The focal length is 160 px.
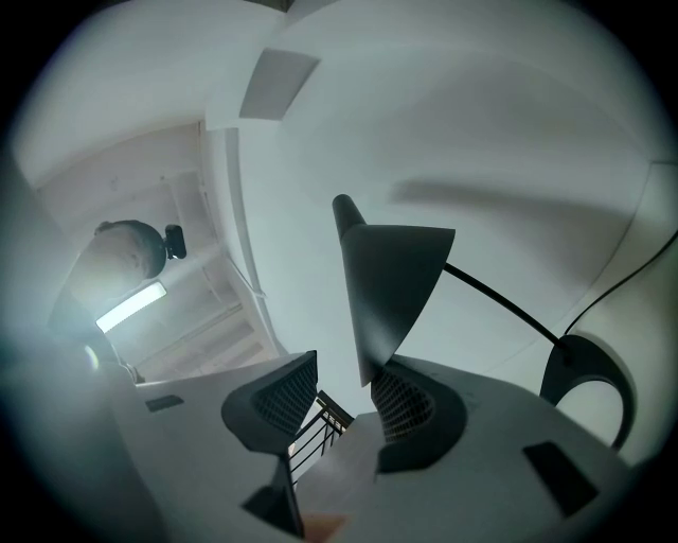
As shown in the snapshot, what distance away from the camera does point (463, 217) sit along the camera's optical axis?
0.226m

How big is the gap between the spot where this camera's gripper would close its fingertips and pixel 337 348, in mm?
737

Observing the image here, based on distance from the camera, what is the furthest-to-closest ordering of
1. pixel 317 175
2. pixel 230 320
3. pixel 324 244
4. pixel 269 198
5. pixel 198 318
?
1. pixel 230 320
2. pixel 198 318
3. pixel 269 198
4. pixel 324 244
5. pixel 317 175

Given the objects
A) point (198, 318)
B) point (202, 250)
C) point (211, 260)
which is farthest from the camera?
point (198, 318)

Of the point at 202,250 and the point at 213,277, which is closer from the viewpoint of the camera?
the point at 202,250

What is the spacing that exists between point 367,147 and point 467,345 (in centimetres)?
49.1

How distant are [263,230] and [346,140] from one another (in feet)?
2.112

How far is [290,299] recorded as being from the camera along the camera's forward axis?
0.903 m

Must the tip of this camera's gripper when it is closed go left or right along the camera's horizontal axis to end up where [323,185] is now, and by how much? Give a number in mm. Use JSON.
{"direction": "left", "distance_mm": 46}

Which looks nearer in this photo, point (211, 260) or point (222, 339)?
point (211, 260)

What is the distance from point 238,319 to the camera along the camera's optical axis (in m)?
2.801

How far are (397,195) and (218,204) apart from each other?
1.406 meters

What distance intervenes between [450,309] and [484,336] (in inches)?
4.11

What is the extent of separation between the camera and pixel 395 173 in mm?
267

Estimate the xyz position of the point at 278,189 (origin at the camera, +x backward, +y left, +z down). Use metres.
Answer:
(-0.535, 0.245, -0.313)

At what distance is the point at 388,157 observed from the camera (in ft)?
0.854

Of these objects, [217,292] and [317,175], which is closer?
[317,175]

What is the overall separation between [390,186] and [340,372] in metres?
1.005

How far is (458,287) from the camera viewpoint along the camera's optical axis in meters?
0.279

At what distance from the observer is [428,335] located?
369mm

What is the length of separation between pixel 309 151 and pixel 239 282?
5.771 ft

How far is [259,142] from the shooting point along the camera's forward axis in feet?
1.620

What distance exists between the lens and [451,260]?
27.0 cm

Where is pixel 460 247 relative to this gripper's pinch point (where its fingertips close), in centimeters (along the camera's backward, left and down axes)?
(-14.3, -21.7, -9.9)

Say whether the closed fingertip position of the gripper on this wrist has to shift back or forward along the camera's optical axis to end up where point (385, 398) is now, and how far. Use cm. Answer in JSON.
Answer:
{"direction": "back", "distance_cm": 2.3}

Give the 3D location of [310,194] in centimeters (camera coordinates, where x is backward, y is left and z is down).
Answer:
(-43.7, 9.5, -23.0)

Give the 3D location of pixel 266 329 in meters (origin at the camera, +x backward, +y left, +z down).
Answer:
(-1.729, 0.910, 0.666)
